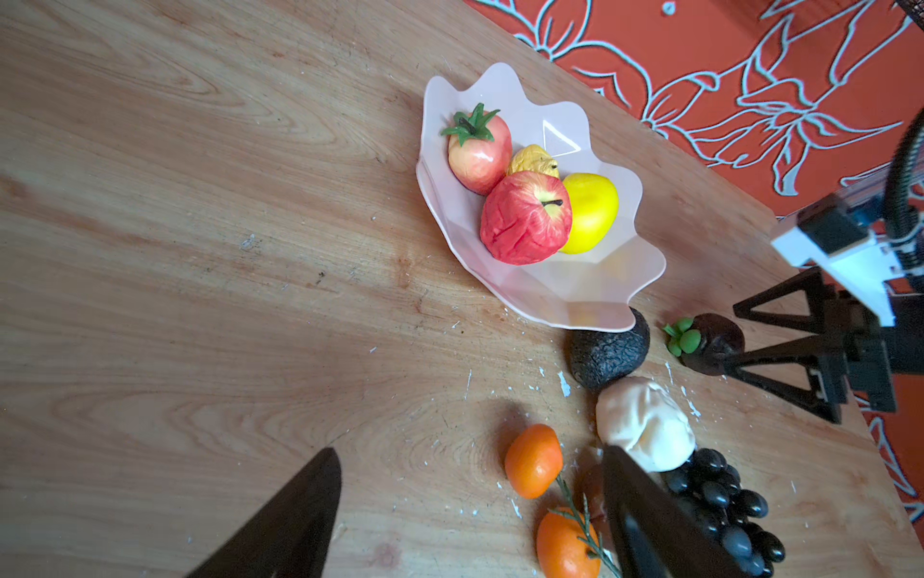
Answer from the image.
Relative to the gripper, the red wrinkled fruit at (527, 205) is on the right.
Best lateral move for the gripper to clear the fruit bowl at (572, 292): left.
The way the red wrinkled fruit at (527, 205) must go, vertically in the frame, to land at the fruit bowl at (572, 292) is down.
